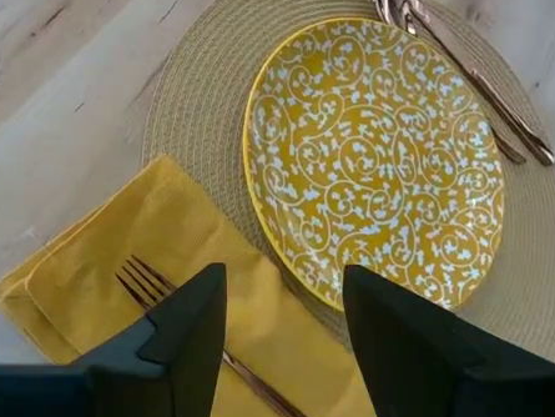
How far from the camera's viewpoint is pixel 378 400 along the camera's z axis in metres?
0.086

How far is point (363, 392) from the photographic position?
0.854 feet

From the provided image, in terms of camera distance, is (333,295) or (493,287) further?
(493,287)

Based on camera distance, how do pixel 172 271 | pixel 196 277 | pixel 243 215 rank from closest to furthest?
1. pixel 196 277
2. pixel 172 271
3. pixel 243 215

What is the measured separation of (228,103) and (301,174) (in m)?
0.068

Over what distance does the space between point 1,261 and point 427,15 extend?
1.228 ft

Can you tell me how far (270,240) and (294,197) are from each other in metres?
0.042

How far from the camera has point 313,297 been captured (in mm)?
261

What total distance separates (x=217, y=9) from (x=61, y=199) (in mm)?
168

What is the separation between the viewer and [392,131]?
1.028 ft

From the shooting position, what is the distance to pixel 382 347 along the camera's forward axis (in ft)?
0.272

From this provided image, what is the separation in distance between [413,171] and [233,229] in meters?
0.154

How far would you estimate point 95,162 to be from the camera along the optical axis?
22.9 centimetres

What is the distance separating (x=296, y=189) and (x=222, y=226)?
2.35 inches

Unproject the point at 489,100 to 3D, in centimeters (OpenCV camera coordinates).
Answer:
(19.0, -9.7, 37.8)

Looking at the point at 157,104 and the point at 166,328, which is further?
the point at 157,104

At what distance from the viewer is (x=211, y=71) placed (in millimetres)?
270

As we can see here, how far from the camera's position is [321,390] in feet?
0.821

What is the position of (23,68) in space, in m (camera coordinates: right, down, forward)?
(-0.147, -0.081, 0.221)

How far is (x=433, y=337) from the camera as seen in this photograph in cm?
6.8

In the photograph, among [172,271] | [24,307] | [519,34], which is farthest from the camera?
[519,34]

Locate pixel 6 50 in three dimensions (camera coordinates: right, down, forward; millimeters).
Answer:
(-155, -91, 219)

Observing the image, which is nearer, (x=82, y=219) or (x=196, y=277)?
(x=196, y=277)
